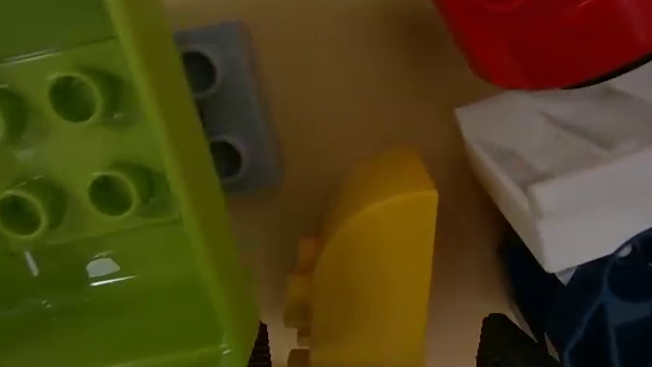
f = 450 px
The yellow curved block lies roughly 0.8 inches from the fingertips.
